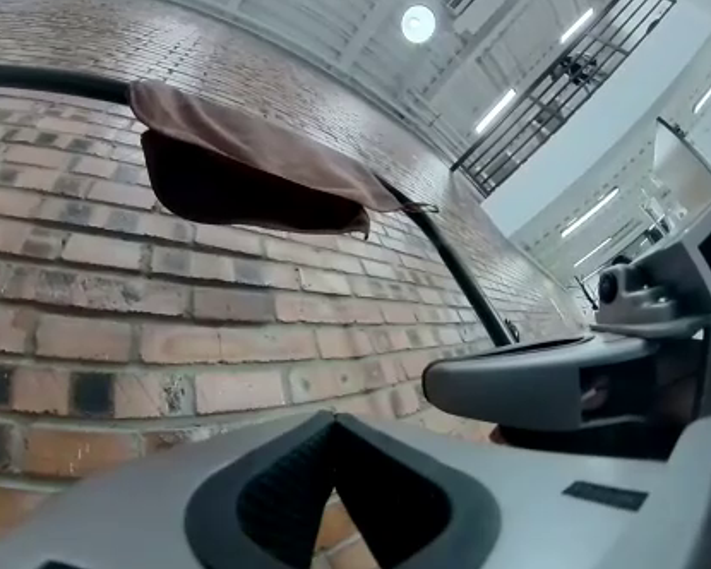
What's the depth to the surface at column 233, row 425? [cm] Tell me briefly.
That's 26 centimetres.
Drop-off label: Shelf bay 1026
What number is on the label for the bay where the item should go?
Bay 1026
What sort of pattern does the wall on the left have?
Rows of bricks with pale mortar lines
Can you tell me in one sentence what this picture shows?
A wide-angle view from a gripper looks up at a brownish cloth draped over a dark rail in front of a brick wall, in a large indoor space.
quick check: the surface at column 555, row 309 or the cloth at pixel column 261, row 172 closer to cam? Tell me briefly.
Going with the cloth at pixel column 261, row 172.
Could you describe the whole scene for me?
A piece of brownish fabric hangs over a dark bar against a brick wall. Grey and black gripper parts fill the bottom and right of the view. Above, there is a pale ceiling with bright lights and an upper level with a dark railing.
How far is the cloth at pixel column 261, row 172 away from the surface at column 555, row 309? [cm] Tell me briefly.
~345 centimetres
